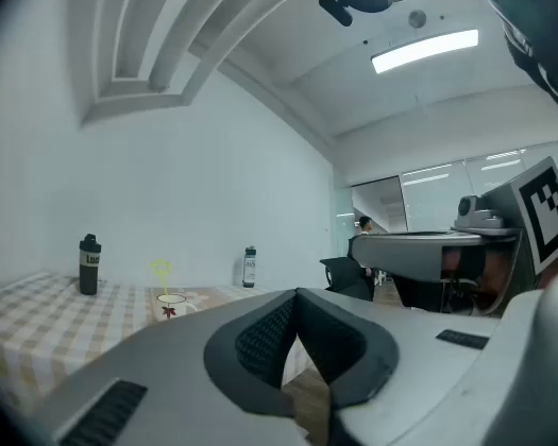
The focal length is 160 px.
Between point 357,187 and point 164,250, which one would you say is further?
point 357,187

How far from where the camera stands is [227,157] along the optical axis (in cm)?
107.3

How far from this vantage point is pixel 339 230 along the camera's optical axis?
7.545 ft

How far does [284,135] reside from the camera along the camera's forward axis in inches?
61.09

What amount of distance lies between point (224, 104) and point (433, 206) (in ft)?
9.865

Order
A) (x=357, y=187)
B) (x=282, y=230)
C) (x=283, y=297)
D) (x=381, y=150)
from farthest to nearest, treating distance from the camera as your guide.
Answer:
(x=357, y=187)
(x=381, y=150)
(x=282, y=230)
(x=283, y=297)

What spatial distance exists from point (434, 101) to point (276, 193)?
3128 mm

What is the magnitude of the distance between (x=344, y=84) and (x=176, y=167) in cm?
249.4

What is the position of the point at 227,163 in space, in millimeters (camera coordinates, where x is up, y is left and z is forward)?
(416, 367, 1070)

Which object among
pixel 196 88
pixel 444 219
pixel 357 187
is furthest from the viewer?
pixel 357 187

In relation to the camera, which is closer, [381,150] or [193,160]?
[193,160]

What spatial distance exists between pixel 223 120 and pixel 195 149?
352mm

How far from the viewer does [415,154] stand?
1.936 m

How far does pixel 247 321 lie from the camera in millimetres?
69

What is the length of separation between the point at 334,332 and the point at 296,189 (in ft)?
5.298

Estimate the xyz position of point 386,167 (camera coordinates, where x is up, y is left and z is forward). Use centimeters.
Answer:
(94.6, -183.9, 228.2)

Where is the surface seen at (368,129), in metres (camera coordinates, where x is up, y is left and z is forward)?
(1.791, -1.676, 2.449)

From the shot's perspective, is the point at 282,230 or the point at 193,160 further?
the point at 282,230

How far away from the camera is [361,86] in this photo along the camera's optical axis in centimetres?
170.9

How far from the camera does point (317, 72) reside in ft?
5.362

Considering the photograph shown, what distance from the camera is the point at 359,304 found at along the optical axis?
7.5 cm

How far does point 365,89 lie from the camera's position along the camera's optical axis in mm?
1744

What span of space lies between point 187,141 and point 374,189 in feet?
10.239
